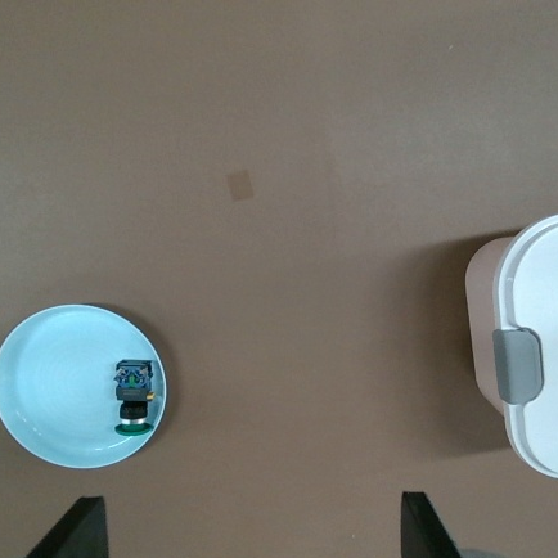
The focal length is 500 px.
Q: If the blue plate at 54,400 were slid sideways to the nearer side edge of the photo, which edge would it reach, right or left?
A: left
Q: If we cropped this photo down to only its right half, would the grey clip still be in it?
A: yes
